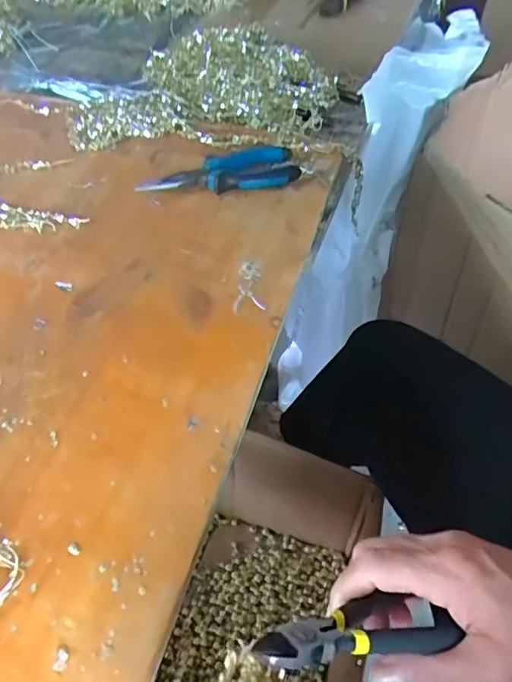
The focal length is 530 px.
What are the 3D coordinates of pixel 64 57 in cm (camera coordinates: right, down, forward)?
(-25.1, -37.2, 69.0)

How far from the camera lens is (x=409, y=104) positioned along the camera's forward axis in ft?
2.008

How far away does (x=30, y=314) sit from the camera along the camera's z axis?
0.412 meters

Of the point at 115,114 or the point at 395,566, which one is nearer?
the point at 395,566

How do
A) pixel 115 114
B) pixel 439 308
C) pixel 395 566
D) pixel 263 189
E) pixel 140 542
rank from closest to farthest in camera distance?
pixel 395 566 → pixel 140 542 → pixel 263 189 → pixel 115 114 → pixel 439 308

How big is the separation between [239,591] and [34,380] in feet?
1.897

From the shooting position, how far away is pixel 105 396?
36.6 centimetres

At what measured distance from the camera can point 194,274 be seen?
43.6 centimetres

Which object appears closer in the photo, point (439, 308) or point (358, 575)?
point (358, 575)

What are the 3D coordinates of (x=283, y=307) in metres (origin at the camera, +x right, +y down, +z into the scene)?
(0.022, -0.026, 0.418)

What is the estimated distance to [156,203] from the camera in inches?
19.26

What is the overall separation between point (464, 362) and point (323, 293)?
0.303 m

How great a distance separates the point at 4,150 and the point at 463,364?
1.683 ft

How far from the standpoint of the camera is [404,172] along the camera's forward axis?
2.317 ft

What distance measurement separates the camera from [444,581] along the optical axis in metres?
0.264

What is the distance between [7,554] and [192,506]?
0.344ft

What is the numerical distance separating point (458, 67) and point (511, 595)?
0.574 m

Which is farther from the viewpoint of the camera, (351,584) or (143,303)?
(143,303)

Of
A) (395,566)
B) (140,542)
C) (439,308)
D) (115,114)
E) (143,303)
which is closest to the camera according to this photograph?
(395,566)

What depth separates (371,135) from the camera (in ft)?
1.978

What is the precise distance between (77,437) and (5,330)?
0.117m

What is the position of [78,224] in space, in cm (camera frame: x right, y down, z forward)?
(-15.9, -10.5, 47.2)

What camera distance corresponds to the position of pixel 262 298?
0.424m
